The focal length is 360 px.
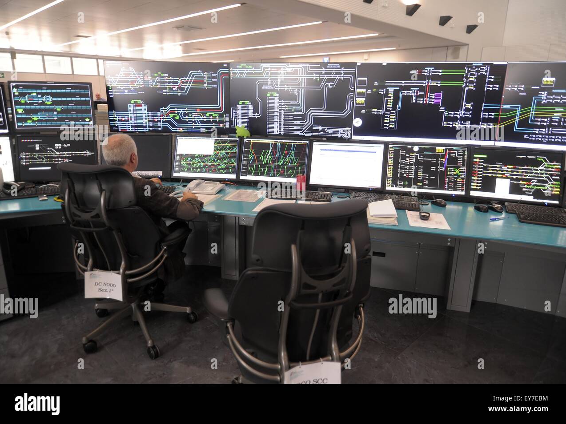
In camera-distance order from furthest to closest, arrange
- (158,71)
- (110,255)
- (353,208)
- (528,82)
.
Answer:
(158,71) > (528,82) > (110,255) > (353,208)

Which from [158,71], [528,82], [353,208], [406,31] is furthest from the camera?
[406,31]

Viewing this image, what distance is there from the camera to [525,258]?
245 centimetres

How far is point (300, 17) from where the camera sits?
6.68 meters

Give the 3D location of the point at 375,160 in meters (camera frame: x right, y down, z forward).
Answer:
(0.68, -0.38, 2.63)

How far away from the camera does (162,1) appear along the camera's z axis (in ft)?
19.8

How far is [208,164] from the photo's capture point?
9.71 feet

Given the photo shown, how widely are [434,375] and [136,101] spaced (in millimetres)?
2898

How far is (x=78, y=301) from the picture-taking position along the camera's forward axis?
2652 millimetres

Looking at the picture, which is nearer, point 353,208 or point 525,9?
point 353,208

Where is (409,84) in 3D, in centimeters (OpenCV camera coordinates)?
(91, -91, 256)

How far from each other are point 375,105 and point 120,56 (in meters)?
14.6

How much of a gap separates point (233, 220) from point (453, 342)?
1.73m

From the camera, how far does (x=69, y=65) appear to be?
12.8 meters

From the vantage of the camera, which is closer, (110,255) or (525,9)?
(110,255)

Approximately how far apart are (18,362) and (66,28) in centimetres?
897

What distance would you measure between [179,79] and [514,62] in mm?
2430

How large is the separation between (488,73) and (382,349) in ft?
6.43

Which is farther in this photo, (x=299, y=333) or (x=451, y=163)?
(x=451, y=163)

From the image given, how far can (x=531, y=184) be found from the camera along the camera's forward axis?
7.84 feet

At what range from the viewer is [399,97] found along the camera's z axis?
2597mm

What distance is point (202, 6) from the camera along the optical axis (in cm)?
639

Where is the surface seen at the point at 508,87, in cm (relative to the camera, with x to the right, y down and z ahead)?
(152, -84, 241)
